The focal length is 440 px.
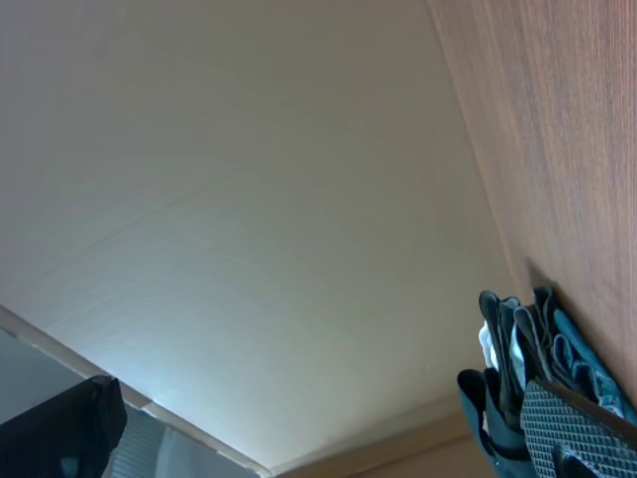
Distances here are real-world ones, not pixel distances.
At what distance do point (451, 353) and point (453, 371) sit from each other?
0.072 metres

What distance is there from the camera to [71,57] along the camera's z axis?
0.487 m

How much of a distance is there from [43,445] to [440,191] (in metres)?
0.673

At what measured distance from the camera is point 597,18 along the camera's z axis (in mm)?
239

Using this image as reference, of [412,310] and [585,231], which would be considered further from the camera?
[412,310]

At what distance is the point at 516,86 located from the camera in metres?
0.389

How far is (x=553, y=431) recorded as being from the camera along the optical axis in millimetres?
84

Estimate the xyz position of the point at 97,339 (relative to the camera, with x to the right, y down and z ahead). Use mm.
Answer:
(-377, 170, 742)

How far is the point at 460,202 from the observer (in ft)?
2.331

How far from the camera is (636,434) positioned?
0.216 ft

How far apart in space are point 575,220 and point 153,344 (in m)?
0.680

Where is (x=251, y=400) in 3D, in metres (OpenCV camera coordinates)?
(-0.142, 0.343, 0.924)

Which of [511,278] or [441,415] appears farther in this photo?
[441,415]

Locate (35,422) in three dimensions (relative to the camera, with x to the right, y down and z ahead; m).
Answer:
(-0.045, 0.029, 0.069)

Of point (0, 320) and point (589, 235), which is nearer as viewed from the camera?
point (589, 235)

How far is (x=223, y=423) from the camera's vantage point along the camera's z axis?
95.2 cm

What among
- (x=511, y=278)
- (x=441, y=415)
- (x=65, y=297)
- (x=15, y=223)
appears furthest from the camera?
(x=441, y=415)

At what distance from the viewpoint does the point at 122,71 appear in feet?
1.655

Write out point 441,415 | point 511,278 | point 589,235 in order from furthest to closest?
point 441,415 > point 511,278 > point 589,235

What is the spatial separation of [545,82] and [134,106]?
448mm

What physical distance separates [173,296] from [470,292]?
0.550m

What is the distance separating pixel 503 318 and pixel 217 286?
44.9 cm

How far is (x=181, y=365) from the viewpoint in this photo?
81.9cm
